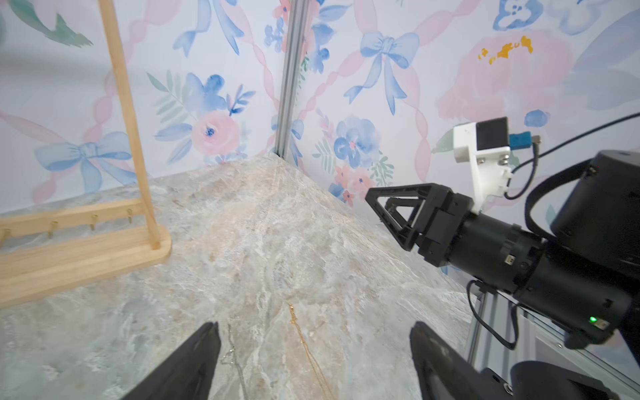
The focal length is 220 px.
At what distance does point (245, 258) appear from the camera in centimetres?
42.7

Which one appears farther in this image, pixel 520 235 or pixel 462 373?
pixel 520 235

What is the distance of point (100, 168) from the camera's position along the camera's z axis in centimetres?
48.0

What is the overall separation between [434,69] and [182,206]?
60.4 cm

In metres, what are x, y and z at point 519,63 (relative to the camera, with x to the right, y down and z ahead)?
(0.349, -0.224, 0.381)

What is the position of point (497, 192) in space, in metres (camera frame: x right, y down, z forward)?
(0.177, -0.010, 0.217)

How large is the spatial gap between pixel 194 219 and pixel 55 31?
0.35 metres

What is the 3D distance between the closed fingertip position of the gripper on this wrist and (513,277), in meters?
0.19

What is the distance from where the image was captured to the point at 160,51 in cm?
45.9

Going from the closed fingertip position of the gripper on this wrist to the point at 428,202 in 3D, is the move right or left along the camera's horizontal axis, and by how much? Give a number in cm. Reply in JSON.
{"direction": "right", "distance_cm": 10.7}

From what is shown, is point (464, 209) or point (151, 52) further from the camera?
point (151, 52)

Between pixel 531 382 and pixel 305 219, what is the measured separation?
1.414ft

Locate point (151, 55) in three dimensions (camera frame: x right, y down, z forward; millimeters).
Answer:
(-332, -282, 453)

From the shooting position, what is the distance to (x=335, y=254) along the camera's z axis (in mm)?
486

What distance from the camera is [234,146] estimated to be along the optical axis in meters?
0.69

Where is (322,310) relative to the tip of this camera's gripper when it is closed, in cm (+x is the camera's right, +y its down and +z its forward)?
(1.2, 12.1, 28.6)

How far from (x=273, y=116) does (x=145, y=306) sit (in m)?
0.60

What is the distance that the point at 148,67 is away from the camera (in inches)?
18.09

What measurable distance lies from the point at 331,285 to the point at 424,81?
44.4 cm

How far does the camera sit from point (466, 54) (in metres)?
0.42

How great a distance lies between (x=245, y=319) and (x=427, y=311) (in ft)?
1.09

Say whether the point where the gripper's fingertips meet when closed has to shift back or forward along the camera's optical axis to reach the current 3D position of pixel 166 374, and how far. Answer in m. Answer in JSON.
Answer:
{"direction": "back", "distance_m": 0.030}

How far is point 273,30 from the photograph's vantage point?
1.995 feet

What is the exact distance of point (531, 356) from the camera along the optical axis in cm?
40.0

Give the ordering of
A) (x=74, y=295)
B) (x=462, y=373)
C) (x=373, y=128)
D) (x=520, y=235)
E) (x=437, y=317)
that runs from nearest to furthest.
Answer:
(x=462, y=373), (x=520, y=235), (x=74, y=295), (x=437, y=317), (x=373, y=128)

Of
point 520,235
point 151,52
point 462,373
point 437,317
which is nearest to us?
point 462,373

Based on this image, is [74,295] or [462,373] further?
[74,295]
